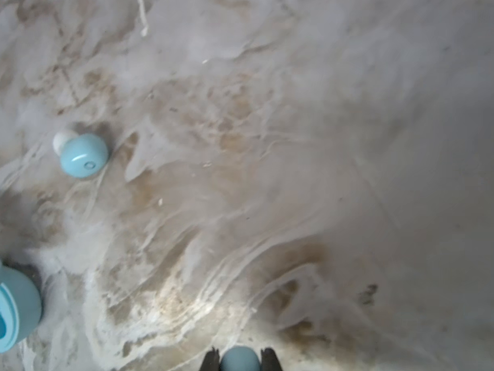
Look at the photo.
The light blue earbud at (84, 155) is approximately 0.8 in in width.
